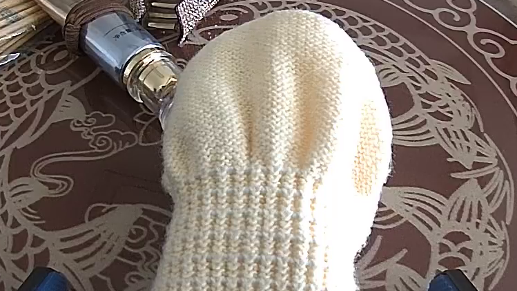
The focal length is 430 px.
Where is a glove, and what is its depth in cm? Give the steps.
Pixel: (278, 126)
Opposite edges: (173, 210), (367, 233)
Span in the image = √((367 − 173)² + (233 − 210)²) = 195 px
True span ≈ 4.5 cm
Depth = focal length × true span ÷ span in the image = 430 × 4.5 ÷ 195 = 9.9 cm
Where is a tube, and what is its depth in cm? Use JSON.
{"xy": [113, 39], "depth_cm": 14.3}
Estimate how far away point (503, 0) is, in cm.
20.5
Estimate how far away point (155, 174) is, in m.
0.137
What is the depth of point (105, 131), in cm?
14.7
